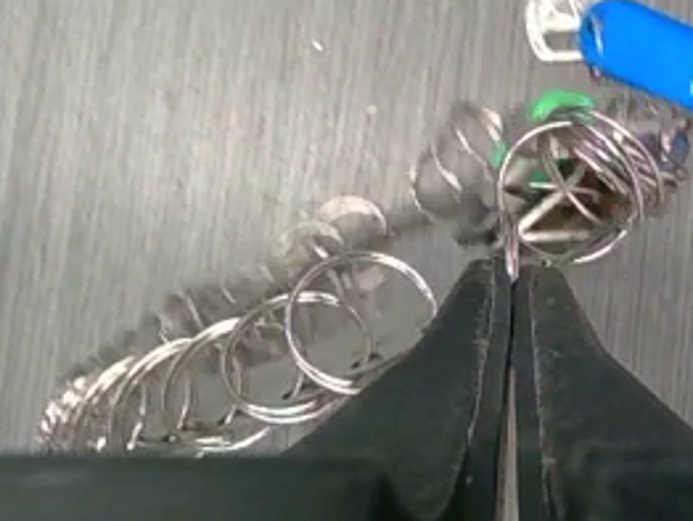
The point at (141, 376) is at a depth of 297 mm.
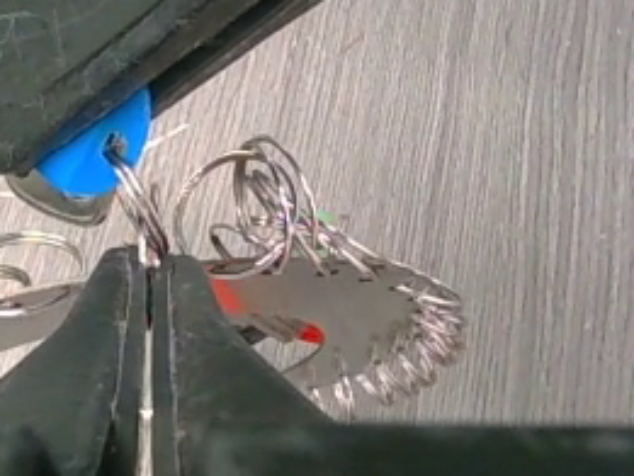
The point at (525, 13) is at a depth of 417 mm.
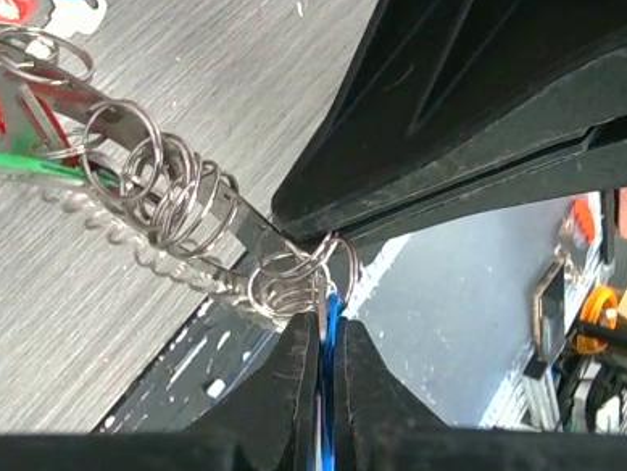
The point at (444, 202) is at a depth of 135 mm.
